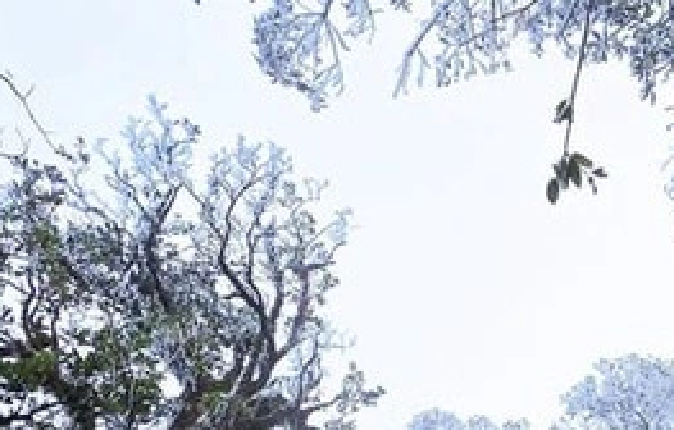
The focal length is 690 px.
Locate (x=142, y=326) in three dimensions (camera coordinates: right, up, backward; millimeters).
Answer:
(-1848, -1174, -7323)

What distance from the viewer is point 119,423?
6.12 metres

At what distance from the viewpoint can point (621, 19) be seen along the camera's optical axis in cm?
413

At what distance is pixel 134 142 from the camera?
10.4 metres

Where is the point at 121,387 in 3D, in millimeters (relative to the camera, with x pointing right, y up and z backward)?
(-1687, -1461, -5965)

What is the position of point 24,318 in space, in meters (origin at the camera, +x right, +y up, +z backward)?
(-2.82, -1.05, -7.14)

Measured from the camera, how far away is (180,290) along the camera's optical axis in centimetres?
948

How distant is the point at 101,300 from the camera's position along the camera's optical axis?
8275mm

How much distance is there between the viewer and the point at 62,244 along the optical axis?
838cm

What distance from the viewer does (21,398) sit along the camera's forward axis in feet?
19.3

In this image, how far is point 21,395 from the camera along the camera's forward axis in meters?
5.86

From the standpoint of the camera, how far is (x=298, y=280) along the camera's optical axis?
10370 millimetres

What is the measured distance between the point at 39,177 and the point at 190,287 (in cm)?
214
